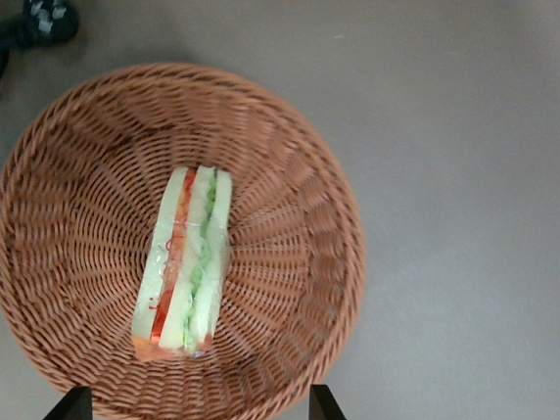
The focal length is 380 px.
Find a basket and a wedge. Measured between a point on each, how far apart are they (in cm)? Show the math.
Basket: pixel (74, 196), depth ≈ 32.5 cm
Wedge: pixel (184, 265), depth ≈ 27.1 cm
Difference in the image plane ≈ 11.8 cm
Depth difference = 32.5 − 27.1 = 5.4 cm
Total distance = √(difference in the image plane² + depth difference²) = √(11.8² + 5.4²) = 13.0 cm
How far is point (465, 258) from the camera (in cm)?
33.2
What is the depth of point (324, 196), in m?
0.283
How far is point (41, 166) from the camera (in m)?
0.287
